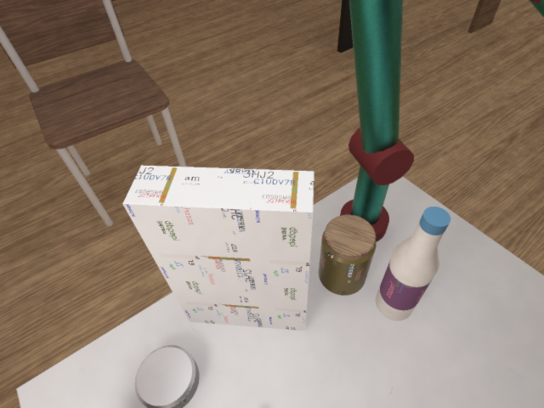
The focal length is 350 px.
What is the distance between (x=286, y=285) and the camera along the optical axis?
1.478 feet

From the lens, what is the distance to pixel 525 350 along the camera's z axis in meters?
0.528

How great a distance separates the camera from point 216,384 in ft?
1.697

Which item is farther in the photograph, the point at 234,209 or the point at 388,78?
the point at 388,78

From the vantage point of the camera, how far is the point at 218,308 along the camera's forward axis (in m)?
0.529

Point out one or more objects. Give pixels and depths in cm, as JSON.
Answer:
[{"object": "can", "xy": [167, 378], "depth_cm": 49.3}, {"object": "jar", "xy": [346, 254], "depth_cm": 50.5}, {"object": "box", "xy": [229, 240], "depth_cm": 38.6}, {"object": "bottle", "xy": [412, 266], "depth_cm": 45.5}]

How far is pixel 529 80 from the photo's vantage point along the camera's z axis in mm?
2090

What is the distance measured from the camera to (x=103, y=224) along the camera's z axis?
1.532m

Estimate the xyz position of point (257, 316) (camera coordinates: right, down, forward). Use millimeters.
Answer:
(-21, 170, 536)

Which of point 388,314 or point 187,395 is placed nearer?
point 187,395

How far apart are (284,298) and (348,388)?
0.544ft

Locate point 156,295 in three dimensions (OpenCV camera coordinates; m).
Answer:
(-0.424, 0.336, 1.303)

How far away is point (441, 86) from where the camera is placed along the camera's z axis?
2.093m

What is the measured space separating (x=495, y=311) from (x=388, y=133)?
34.6 centimetres

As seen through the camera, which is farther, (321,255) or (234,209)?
(321,255)

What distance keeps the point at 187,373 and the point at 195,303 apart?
0.094m

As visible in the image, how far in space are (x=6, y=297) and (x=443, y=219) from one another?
5.061 feet

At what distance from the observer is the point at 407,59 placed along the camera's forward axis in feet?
7.593
